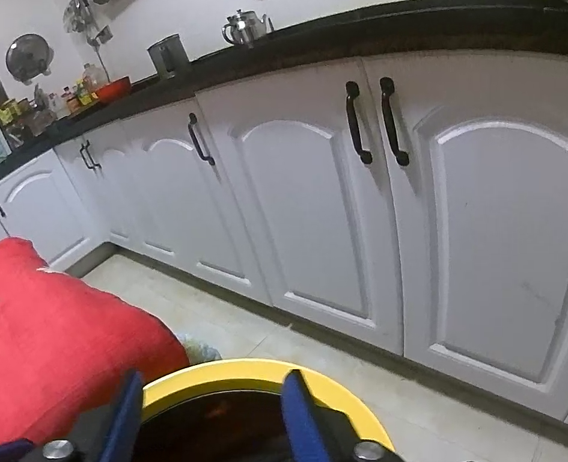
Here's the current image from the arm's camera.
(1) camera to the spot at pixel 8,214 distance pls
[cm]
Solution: ~138.3 cm
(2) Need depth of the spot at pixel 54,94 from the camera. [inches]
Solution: ~74.4 in
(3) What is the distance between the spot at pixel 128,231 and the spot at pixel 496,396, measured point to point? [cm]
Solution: ~146.3 cm
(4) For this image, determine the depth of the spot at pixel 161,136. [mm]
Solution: ~895 mm
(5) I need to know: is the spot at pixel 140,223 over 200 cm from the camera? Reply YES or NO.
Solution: NO
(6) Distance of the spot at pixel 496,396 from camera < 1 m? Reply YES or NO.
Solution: YES
